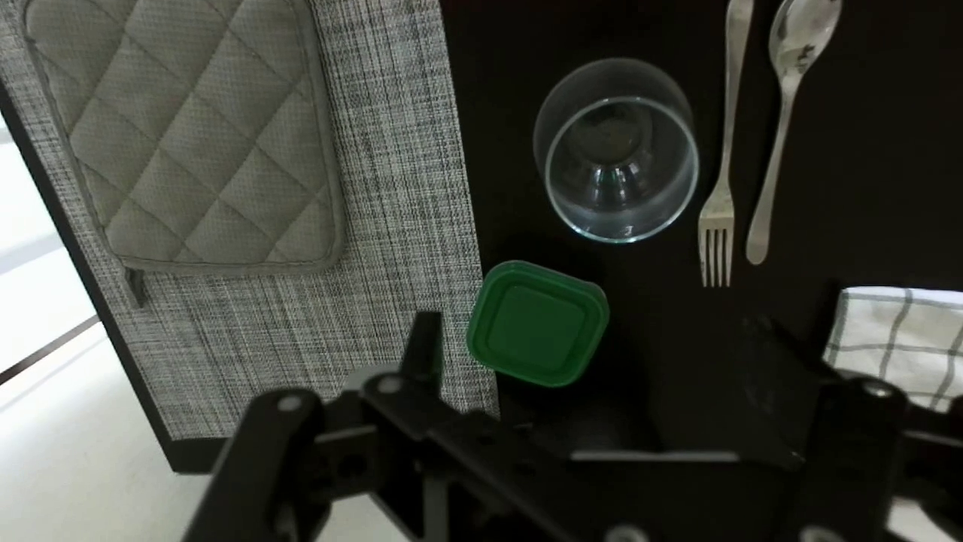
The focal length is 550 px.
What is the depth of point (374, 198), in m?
0.404
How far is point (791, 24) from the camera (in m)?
0.301
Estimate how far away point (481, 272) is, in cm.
41.7
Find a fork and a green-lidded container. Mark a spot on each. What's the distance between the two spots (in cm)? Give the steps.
Fork: pixel (721, 204), depth ≈ 36.5 cm
Green-lidded container: pixel (537, 324), depth ≈ 38.9 cm
Gap in the image plane ≈ 14.4 cm
Depth gap = 38.9 - 36.5 = 2.4 cm
Distance = sqrt(gap in the image plane^2 + depth gap^2) = sqrt(14.4^2 + 2.4^2) = 14.6 cm
